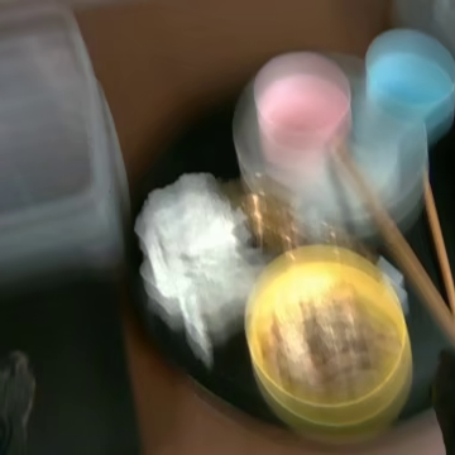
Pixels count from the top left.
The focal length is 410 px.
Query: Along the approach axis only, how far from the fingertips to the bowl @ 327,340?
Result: 8 inches
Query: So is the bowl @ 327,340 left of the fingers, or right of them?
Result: right
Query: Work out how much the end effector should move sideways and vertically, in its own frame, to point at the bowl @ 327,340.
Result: 3 inches to the right and 6 inches down
